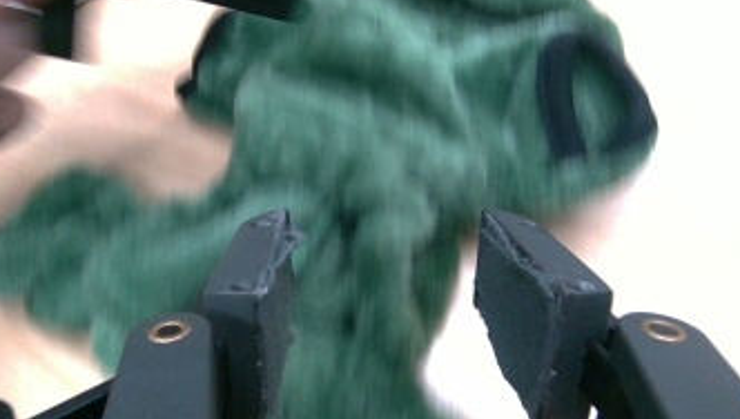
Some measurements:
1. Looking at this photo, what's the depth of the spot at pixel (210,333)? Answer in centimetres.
6.6 centimetres.
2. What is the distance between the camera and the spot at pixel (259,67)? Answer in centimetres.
18.2 centimetres.
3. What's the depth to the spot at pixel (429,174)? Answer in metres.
0.143 metres.
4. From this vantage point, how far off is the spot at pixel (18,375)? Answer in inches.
6.3 inches.
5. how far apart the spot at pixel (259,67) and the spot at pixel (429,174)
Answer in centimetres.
8.3 centimetres.
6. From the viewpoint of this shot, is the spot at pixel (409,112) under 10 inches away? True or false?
True.
